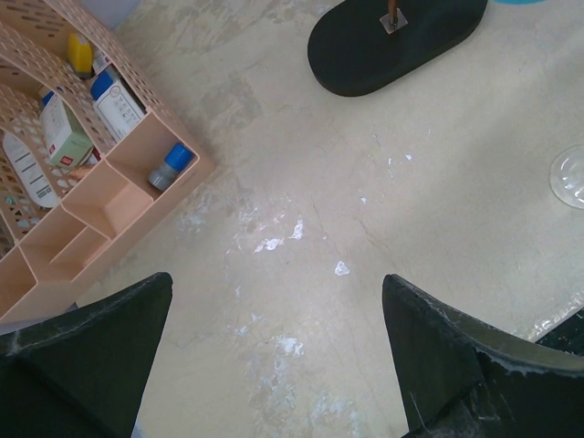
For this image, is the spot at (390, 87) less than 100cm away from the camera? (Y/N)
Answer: Y.
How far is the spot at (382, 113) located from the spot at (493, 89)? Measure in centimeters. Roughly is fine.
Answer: 12
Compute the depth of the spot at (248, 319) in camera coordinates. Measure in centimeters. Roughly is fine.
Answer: 44
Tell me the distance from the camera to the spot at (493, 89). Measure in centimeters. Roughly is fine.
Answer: 40
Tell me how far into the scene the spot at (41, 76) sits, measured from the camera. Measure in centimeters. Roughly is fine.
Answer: 44
